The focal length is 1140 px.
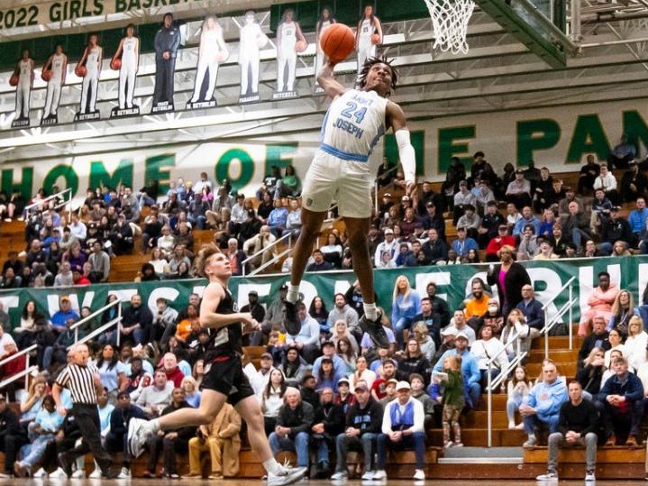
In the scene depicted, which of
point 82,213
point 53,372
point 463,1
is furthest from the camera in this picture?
point 82,213

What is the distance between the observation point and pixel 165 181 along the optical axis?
34019 mm

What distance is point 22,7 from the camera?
23296 mm

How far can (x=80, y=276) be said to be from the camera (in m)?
24.8

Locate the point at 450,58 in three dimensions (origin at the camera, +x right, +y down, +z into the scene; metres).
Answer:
(2.85, -4.17, 25.59)

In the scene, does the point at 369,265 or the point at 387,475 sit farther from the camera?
the point at 387,475

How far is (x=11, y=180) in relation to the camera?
3659 cm

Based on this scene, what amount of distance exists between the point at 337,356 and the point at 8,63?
466 inches

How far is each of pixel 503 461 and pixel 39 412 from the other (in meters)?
7.72

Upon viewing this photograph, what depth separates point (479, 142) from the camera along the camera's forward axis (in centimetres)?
3033

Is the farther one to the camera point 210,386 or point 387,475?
point 387,475

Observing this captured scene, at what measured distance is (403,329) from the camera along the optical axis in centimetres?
1762

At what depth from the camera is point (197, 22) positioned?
22.6 m

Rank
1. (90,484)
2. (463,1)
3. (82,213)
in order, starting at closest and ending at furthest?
1. (90,484)
2. (463,1)
3. (82,213)

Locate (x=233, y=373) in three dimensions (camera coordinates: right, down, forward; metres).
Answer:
(-0.66, 0.95, 8.34)

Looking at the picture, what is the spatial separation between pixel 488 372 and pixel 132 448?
550cm

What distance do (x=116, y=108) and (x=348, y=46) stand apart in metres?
13.4

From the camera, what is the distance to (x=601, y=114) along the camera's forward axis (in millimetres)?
28991

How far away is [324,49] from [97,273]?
17.0 meters

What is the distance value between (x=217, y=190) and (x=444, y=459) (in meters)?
17.5

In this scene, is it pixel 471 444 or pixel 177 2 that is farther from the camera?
pixel 177 2

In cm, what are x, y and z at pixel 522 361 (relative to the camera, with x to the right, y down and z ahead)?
(294, 175, 1686)

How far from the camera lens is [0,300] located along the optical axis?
897 inches
